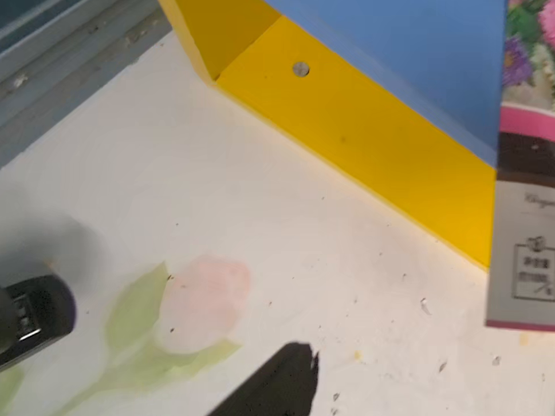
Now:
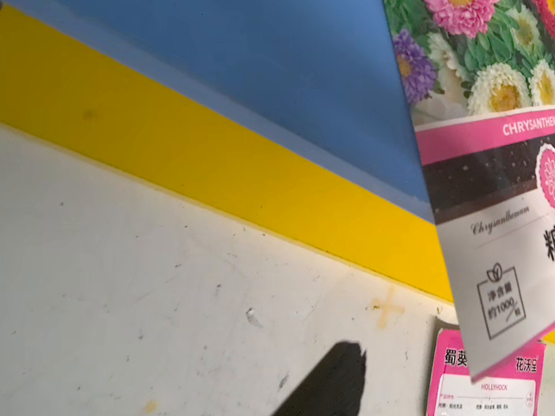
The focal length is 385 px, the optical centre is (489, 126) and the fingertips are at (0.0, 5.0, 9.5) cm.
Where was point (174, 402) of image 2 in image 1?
[370, 357]
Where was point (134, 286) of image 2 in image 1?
[355, 263]
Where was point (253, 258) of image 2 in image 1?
[429, 259]
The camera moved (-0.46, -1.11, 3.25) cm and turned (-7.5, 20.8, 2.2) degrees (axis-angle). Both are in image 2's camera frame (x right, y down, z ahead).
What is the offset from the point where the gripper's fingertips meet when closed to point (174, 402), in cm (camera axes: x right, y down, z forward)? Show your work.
In image 1: (370, 357)
Lens distortion: small
Corrected for the turn = (370, 357) rotated by (7.5, -20.8, -2.2) degrees = (216, 337)
Shift in y = 337 - 402 = -65 px
Pixels from centre = 337 - 126 = 211 px
Depth = (focal length * move down - pixels from centre * move ahead) / shift = (385 * (-1.11) - 211 * 3.25) / (-65) = (-427.35 - 685.75) / (-65) = -1113.1 / (-65) = 17.1 cm
Right of the camera ≈ -14.0 cm
Down from the camera ≈ 11.5 cm
From the fingertips = (right, down, depth) - fingertips = (-14.0, 11.5, 17.1) - (0.0, 5.0, 9.5) = (-14.0, 6.5, 7.6) cm
Would closing now pinch that exact spot? no
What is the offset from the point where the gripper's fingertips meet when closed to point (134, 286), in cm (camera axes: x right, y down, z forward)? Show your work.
In image 1: (355, 263)
Lens distortion: small
Corrected for the turn = (355, 263) rotated by (7.5, -20.8, -2.2) degrees = (183, 240)
Shift in x = 183 - 134 = 49 px
Pixels from centre = 183 - 489 = -306 px
Depth = (focal length * move right - pixels from centre * move ahead) / shift = (385 * (-0.46) - (-306) * 3.25) / 49 = (-177.1 - (-994.5)) / 49 = 817.4 / 49 = 16.7 cm
Right of the camera ≈ -15.4 cm
Down from the camera ≈ 6.5 cm
From the fingertips = (right, down, depth) - fingertips = (-15.4, 6.5, 16.7) - (0.0, 5.0, 9.5) = (-15.4, 1.5, 7.2) cm
Would closing now pinch that exact spot? no
